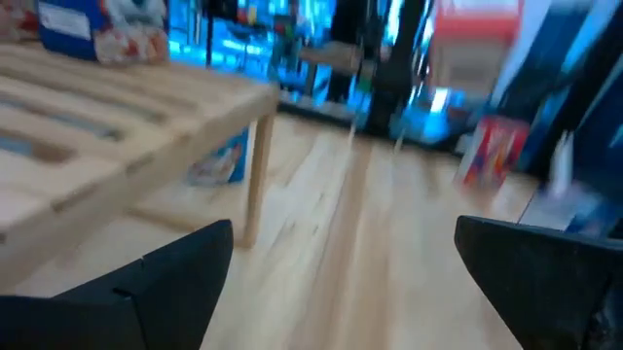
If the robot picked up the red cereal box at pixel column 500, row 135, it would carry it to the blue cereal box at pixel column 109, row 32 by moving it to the left in the frame.
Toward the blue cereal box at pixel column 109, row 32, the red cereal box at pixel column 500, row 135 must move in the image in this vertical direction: up.
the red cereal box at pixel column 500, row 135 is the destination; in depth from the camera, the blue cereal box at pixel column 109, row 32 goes farther
